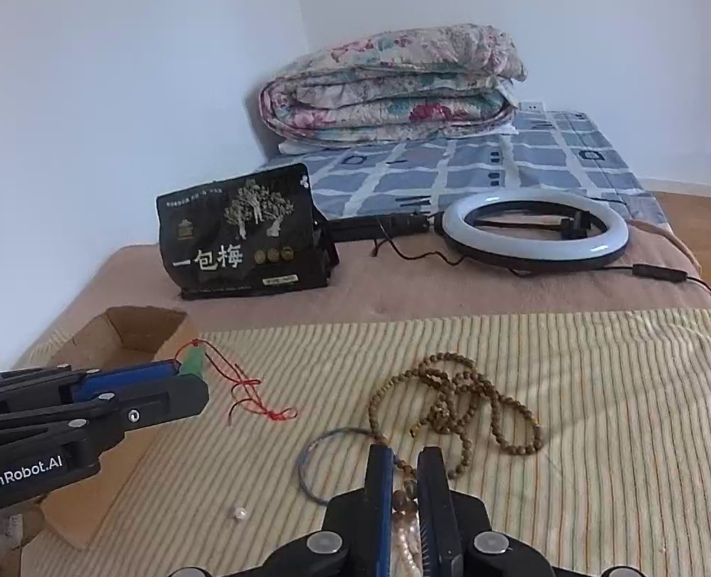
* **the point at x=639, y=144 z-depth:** 54 inches
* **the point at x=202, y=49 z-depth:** 40 inches
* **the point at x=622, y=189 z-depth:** 27 inches
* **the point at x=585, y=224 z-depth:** 21 inches
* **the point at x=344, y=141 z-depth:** 48 inches
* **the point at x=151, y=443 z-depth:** 14 inches
